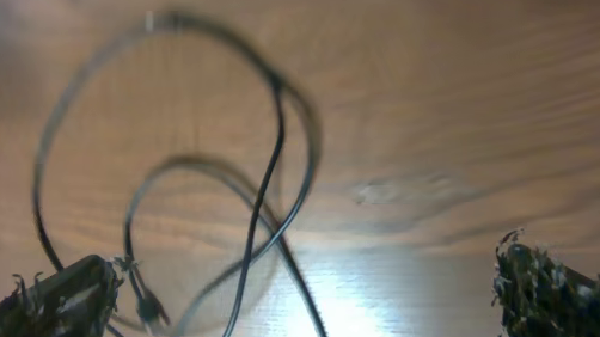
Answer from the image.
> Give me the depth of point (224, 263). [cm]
32.7cm
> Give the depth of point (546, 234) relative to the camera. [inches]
10.0in
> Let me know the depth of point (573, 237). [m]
0.249m
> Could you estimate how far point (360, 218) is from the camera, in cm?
29.0cm
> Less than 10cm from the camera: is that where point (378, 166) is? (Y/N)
N
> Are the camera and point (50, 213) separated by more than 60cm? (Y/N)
N
